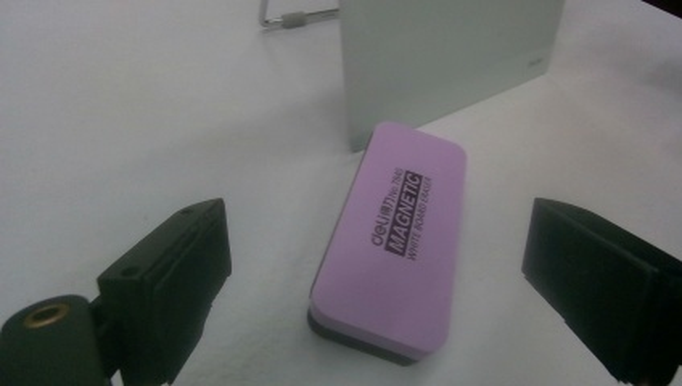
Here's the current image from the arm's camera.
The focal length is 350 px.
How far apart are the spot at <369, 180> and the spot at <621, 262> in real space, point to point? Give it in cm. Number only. 11
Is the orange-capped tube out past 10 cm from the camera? no orange-capped tube visible
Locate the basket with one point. no basket visible
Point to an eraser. <390, 242>
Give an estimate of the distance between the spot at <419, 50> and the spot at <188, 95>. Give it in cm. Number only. 14
